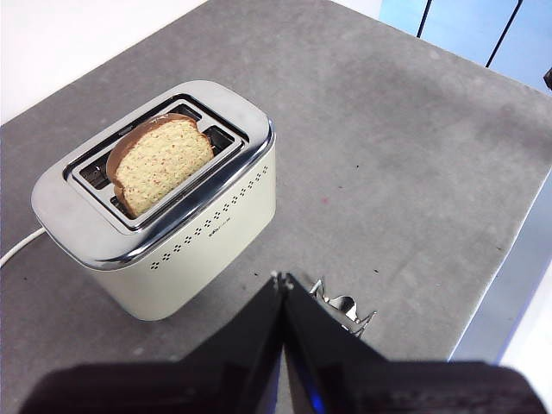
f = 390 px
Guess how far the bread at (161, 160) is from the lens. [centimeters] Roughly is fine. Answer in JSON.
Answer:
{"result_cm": 38}
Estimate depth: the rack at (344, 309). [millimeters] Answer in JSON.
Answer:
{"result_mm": 512}
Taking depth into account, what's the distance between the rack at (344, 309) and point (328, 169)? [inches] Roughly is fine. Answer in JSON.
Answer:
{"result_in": 9}
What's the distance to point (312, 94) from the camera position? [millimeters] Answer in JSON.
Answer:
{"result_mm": 741}
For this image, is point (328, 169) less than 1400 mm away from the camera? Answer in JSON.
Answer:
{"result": true}
